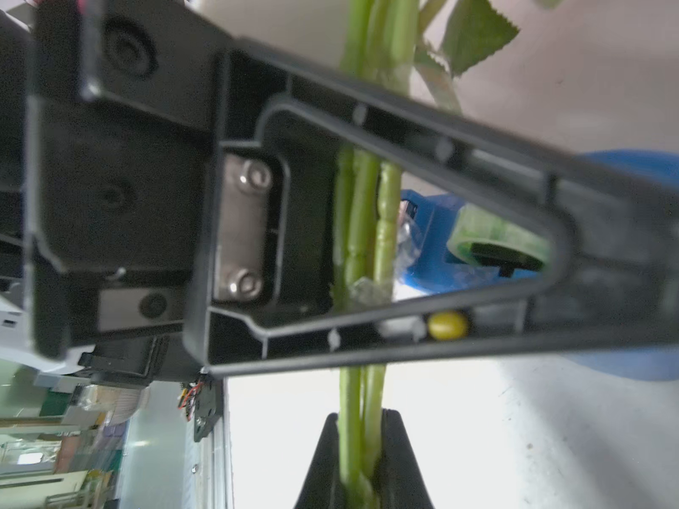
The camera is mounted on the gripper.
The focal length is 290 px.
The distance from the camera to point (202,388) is 36.6 cm.
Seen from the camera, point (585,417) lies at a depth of 10.4 cm.
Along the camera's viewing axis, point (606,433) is 10.0 cm out.
